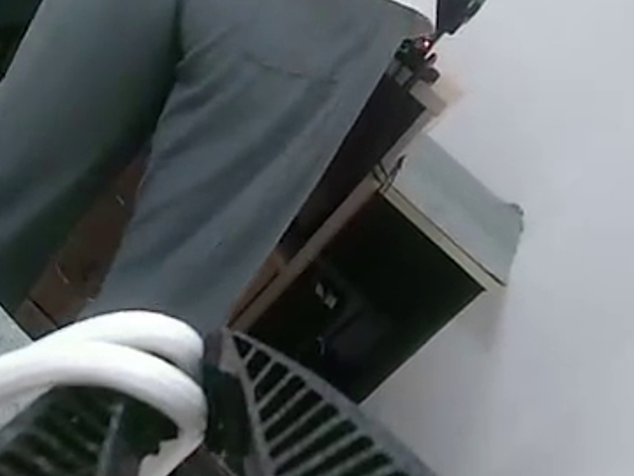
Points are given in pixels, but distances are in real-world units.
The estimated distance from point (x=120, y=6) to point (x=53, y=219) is two hundred sixty-two millimetres.
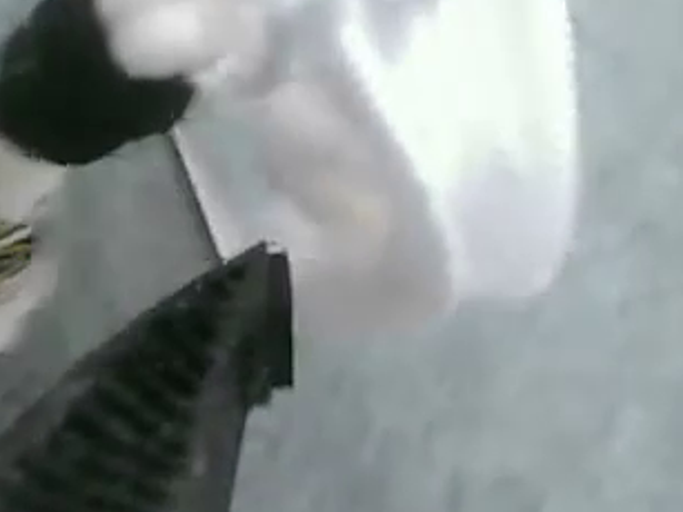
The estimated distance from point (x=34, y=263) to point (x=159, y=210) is thirty-seven millimetres.
